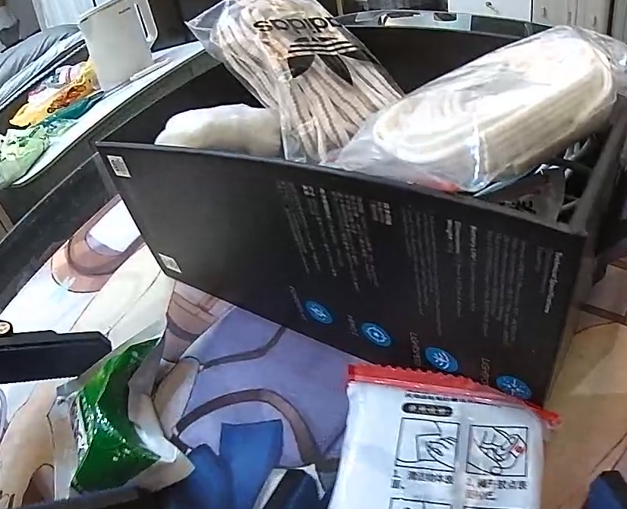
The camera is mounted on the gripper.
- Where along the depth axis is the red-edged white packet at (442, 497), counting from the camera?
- Approximately 10.2 cm.
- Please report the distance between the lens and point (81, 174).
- Approximately 43.3 cm.
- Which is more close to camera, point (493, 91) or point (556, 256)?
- Point (556, 256) sits closer.
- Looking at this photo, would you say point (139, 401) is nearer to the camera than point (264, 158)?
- no
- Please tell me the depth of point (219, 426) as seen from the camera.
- Roughly 16.6 cm from the viewpoint.
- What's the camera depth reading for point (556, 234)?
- Approximately 8.5 cm.
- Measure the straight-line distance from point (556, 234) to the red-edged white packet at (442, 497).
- Somewhere around 7.0 cm.
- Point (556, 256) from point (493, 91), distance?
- Close to 6.4 cm.
